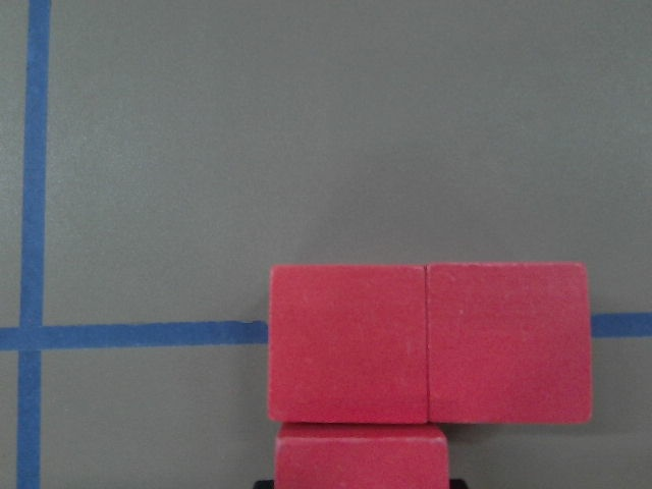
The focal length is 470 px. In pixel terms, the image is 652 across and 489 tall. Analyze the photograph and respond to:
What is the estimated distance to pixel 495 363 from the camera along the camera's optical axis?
5.94 inches

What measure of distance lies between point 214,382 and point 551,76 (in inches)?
7.73

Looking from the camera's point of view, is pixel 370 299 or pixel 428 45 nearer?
pixel 370 299

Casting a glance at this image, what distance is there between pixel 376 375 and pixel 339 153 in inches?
3.90

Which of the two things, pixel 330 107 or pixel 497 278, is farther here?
pixel 330 107

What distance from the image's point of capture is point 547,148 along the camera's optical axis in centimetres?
20.4

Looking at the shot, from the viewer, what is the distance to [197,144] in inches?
8.17

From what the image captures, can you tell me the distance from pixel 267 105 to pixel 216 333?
0.333 ft

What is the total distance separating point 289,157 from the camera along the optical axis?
20.6cm

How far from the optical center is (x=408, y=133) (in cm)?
20.6

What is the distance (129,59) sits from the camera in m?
0.212

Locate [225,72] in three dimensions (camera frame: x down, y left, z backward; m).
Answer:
(-0.077, 0.045, -0.210)

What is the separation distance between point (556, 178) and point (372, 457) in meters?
0.140

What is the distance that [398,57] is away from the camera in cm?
20.9

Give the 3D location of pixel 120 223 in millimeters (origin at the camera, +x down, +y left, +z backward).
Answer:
(-10, 89, -205)

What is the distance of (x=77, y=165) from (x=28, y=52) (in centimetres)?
5.9

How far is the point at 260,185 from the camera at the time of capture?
0.674 ft

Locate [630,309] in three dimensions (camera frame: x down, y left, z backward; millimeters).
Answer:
(26, -127, -197)

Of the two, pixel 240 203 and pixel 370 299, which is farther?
pixel 240 203

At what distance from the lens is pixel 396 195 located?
204mm

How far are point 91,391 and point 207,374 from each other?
0.162ft
